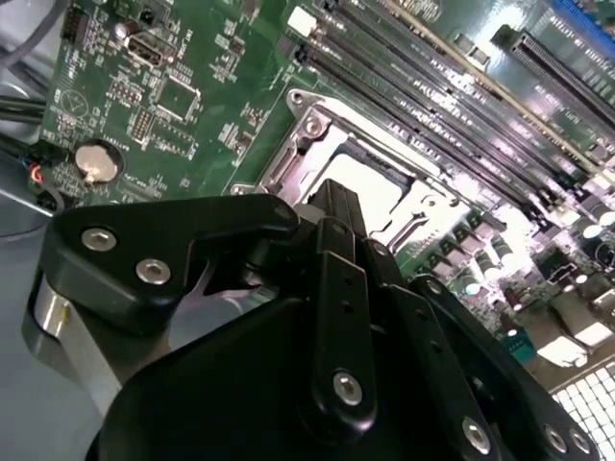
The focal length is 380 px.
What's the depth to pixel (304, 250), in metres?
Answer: roughly 0.114 metres
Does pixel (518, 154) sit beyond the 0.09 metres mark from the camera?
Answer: yes
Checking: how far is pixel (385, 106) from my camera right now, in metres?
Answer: roughly 0.166 metres
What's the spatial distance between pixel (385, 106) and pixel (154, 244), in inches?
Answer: roughly 4.8 inches
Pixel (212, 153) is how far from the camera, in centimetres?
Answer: roughly 18.5 centimetres
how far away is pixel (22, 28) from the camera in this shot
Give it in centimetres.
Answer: roughly 17.0 centimetres
